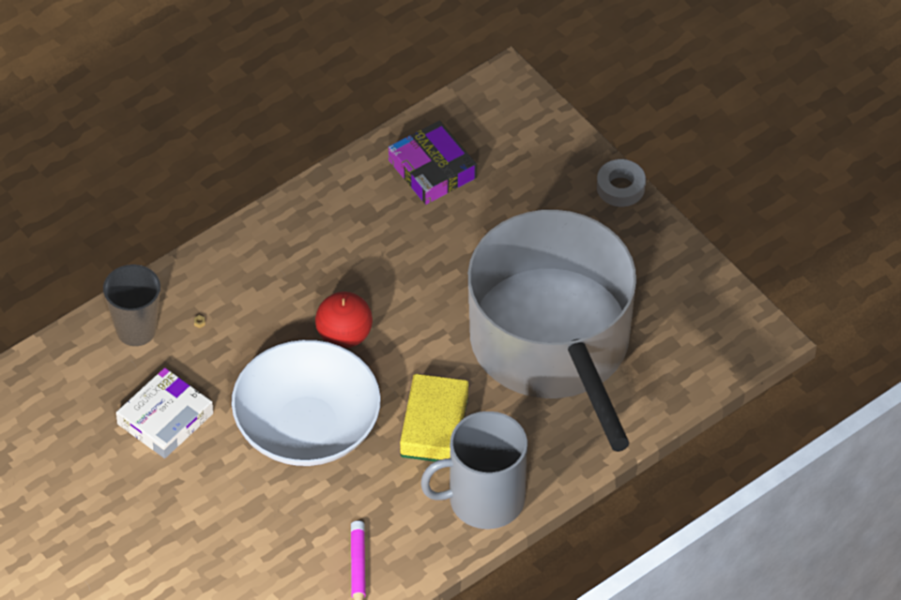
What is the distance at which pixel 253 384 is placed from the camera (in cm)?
474.2

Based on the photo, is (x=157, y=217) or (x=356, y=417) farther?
(x=157, y=217)

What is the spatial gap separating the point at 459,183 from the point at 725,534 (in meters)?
0.734

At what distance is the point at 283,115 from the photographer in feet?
19.015

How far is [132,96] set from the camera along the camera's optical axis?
19.083 feet

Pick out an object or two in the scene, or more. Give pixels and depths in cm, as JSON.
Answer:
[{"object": "box", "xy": [164, 412], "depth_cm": 471.6}, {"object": "bowl", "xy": [306, 402], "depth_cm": 475.2}]

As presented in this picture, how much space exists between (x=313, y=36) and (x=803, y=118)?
73.4 centimetres

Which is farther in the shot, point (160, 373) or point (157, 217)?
point (157, 217)

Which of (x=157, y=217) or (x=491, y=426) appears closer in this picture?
(x=491, y=426)

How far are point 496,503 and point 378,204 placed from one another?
500 millimetres

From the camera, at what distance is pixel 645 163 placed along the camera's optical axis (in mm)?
5746

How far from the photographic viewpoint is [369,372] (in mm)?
4726

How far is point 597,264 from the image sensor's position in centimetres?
483.2

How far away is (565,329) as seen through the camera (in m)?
4.817

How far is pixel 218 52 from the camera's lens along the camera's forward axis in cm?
586.6

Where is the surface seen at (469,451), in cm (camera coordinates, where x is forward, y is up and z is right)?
(466.3, -17.8, 2.3)

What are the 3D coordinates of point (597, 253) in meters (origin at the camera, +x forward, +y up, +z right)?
(4.816, 0.056, 0.178)

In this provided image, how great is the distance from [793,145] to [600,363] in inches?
44.18
